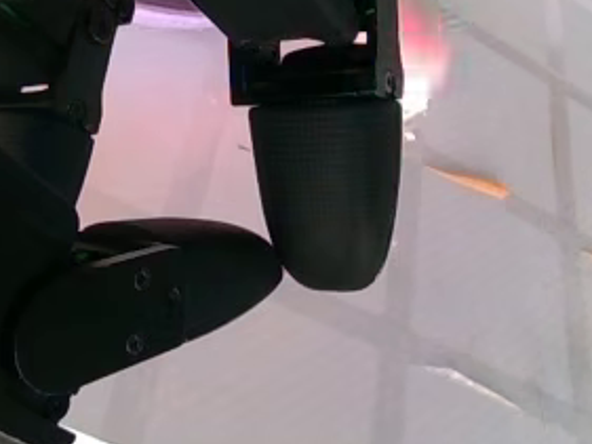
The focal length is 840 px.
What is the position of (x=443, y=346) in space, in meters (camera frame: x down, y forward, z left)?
(0.045, 0.311, -0.054)

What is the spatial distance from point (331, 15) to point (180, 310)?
0.159ft

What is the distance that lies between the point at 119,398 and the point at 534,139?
253mm

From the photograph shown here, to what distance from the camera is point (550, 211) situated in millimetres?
386

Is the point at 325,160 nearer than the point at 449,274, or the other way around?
the point at 325,160

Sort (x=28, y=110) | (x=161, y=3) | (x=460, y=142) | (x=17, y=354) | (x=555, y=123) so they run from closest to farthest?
(x=17, y=354), (x=28, y=110), (x=161, y=3), (x=460, y=142), (x=555, y=123)

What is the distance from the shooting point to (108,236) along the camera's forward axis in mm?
115

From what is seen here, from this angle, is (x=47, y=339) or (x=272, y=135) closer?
(x=47, y=339)

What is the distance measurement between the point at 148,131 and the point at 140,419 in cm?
9.5

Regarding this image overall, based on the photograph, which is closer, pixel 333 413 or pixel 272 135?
pixel 272 135

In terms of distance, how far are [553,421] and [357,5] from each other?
0.244m

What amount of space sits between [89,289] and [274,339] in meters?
0.170

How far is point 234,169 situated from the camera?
0.292m

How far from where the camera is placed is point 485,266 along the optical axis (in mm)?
344

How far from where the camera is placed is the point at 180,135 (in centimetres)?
28.5

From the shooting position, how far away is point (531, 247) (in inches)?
14.42

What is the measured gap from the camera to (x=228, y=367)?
257 millimetres

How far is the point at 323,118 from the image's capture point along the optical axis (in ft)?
0.424

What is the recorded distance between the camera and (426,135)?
1.184 ft

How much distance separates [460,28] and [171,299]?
332 millimetres

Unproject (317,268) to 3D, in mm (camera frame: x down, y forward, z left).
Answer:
(7, 138, -3)

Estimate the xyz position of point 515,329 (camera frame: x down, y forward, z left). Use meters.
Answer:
(0.042, 0.337, -0.086)

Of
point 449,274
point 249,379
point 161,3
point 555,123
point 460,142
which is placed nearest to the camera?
point 249,379
